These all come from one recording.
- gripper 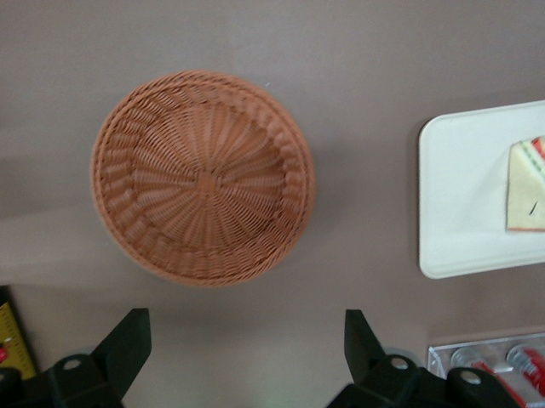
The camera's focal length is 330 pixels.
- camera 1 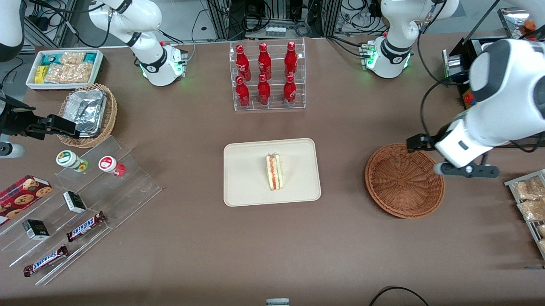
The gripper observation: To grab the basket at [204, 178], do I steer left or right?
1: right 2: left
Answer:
2
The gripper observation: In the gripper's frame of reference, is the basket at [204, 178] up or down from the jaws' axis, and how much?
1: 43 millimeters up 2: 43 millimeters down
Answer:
1
